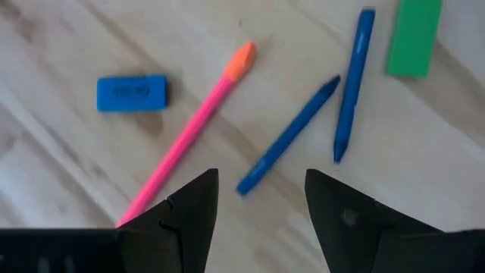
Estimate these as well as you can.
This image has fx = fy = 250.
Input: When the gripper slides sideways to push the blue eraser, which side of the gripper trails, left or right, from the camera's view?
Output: right
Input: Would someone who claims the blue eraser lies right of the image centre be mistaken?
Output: yes
